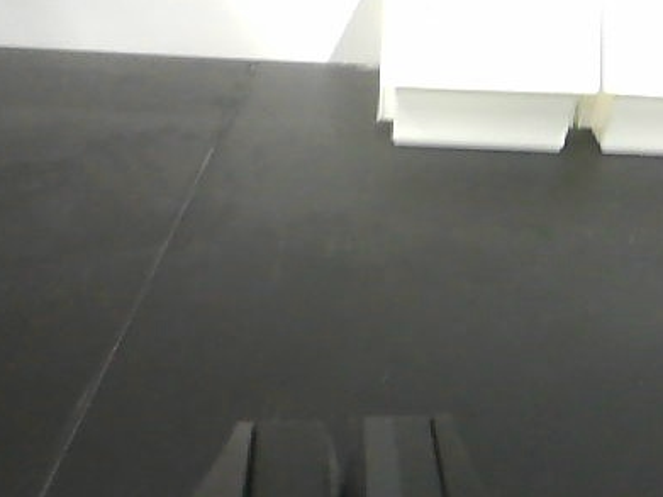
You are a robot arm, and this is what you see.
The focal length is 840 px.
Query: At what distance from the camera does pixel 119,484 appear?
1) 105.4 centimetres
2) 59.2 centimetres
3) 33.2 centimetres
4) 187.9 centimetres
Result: 3
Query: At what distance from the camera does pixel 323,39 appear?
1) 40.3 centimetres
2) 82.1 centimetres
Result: 2
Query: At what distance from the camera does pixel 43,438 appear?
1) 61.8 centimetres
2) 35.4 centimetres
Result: 2
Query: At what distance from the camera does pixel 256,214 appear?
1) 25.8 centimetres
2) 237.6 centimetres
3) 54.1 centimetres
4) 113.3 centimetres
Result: 3
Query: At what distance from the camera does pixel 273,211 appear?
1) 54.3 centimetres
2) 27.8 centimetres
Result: 1
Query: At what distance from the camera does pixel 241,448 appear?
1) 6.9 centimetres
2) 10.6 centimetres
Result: 2
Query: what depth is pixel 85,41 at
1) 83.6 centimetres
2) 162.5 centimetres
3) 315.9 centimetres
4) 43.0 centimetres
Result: 1
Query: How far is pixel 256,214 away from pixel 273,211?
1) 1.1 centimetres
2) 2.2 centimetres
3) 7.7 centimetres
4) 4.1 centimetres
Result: 1
